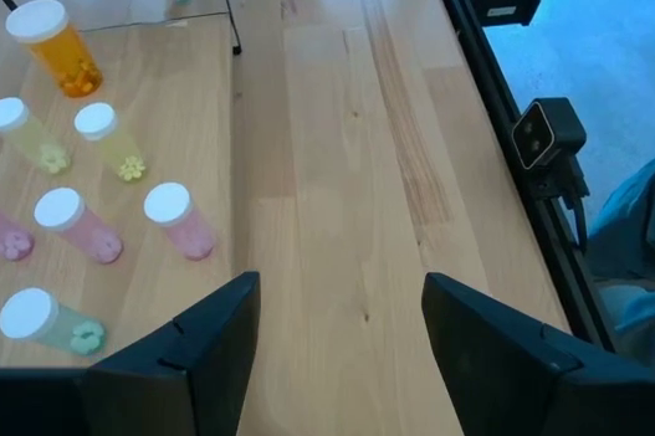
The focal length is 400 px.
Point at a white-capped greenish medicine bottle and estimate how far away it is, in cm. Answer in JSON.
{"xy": [42, 322], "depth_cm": 20.4}
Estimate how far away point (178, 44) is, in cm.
38.5
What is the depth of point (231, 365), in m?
0.080
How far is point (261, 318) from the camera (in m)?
0.304
